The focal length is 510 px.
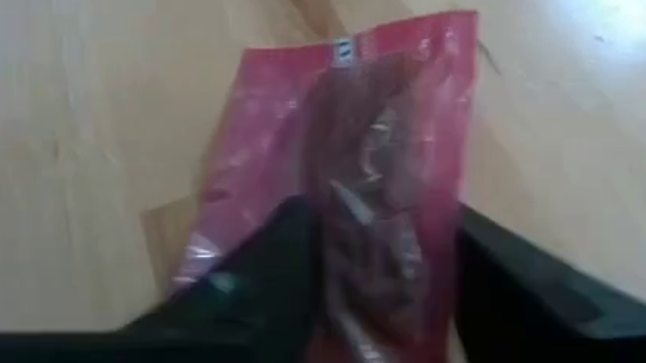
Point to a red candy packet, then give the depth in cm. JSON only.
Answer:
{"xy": [363, 130], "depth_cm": 10.9}

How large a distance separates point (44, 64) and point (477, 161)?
0.099 meters

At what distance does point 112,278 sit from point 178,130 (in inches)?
1.29

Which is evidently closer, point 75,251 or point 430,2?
point 75,251

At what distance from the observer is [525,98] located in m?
0.116

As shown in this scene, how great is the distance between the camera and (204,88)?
113mm

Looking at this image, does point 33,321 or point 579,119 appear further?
point 579,119

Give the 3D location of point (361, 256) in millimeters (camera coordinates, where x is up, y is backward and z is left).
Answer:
(-14, -98, -8)

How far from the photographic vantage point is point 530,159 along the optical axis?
0.357 feet

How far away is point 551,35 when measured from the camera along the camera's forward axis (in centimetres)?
12.4

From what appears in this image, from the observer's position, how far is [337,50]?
119mm

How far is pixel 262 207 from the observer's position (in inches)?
4.03

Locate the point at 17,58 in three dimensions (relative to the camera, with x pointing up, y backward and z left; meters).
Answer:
(0.028, -0.114, 0.069)

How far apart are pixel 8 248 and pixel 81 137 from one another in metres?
0.025

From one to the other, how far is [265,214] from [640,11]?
11.4 centimetres

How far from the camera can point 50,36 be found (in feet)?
0.383

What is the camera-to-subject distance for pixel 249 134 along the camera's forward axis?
110 mm

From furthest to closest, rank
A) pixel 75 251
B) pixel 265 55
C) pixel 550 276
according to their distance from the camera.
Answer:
pixel 265 55, pixel 75 251, pixel 550 276
